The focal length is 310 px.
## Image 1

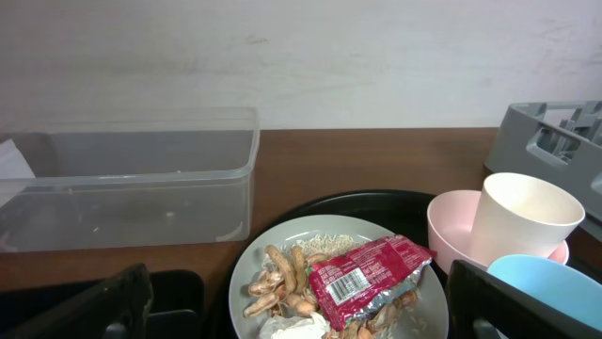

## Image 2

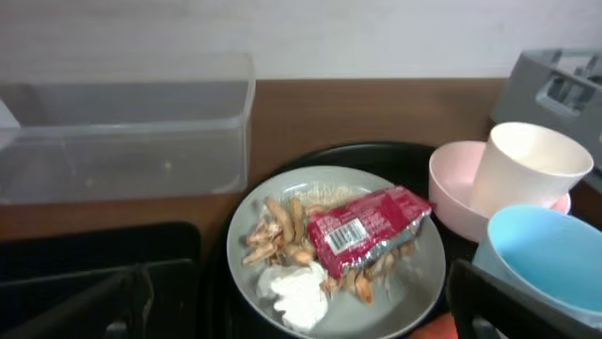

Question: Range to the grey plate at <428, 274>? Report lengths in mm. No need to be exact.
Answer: 250 mm.

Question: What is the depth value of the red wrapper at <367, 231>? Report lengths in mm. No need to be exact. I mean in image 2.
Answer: 249 mm.

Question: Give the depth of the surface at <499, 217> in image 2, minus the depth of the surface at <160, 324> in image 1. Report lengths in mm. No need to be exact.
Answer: -53 mm.

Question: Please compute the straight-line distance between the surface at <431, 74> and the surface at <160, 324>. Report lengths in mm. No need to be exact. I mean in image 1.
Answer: 586 mm.

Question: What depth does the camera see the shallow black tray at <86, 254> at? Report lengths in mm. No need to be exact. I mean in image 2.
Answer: 253 mm.

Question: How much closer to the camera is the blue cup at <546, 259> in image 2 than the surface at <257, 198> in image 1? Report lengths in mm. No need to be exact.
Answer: 204 mm.

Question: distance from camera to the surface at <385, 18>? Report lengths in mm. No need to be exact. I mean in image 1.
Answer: 531 mm.

